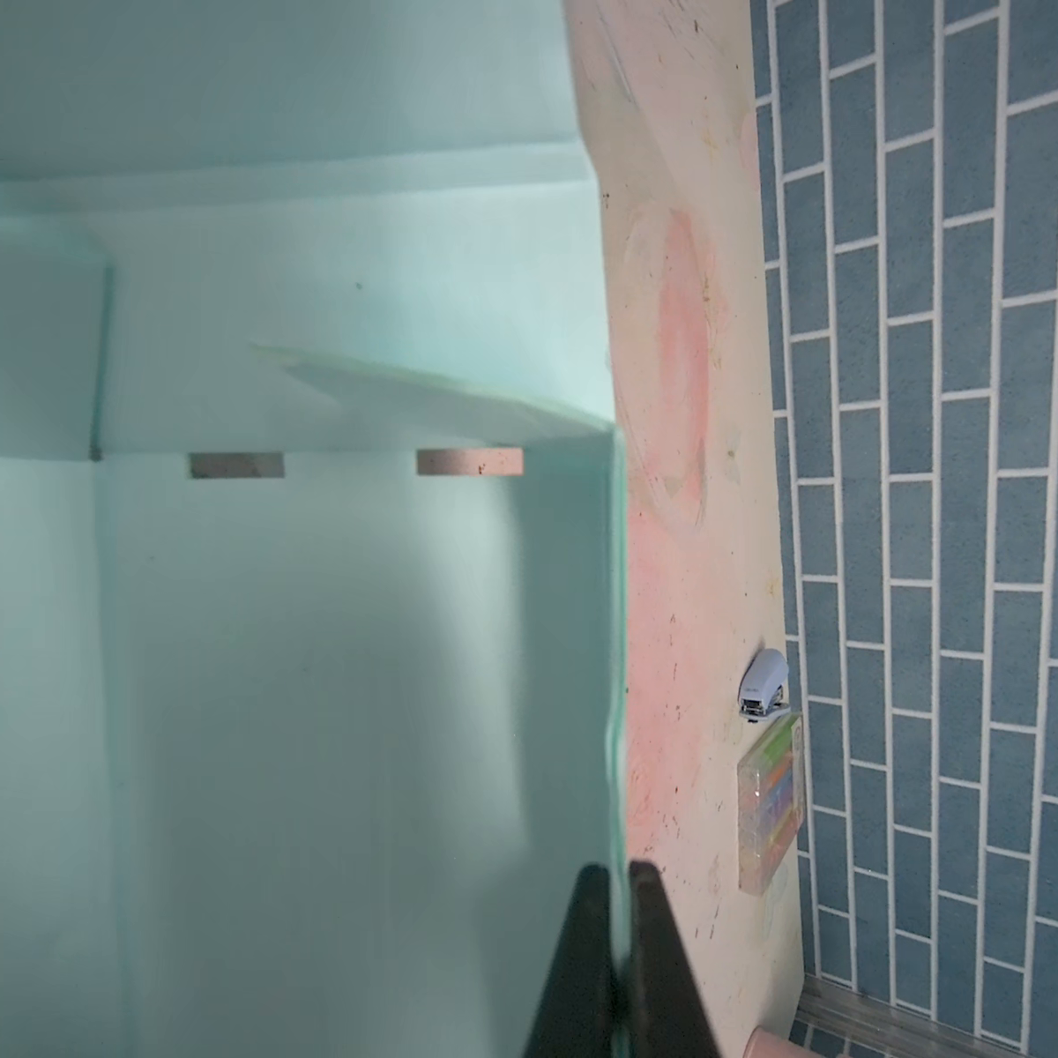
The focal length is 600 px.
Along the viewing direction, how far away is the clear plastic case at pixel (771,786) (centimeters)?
Maybe 50 cm.
